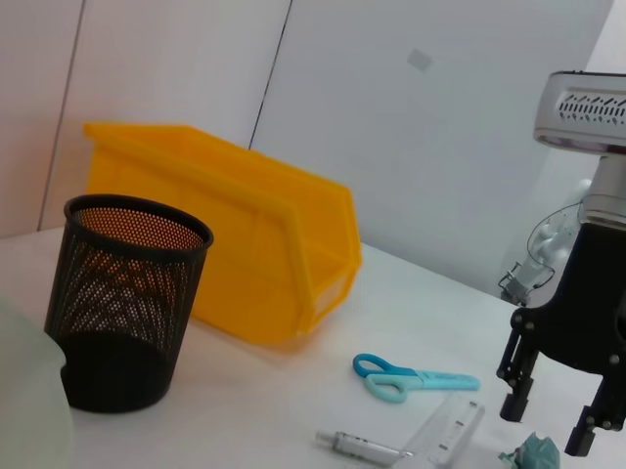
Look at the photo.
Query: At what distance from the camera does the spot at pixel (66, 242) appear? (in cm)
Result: About 31.6cm.
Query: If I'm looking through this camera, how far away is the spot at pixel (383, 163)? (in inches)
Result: About 32.7in.
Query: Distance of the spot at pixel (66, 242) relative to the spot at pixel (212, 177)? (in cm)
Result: About 13.0cm.
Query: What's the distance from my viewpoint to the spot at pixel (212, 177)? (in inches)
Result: About 16.6in.
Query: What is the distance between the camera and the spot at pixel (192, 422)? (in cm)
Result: About 34.8cm.
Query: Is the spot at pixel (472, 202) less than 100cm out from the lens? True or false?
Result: True.
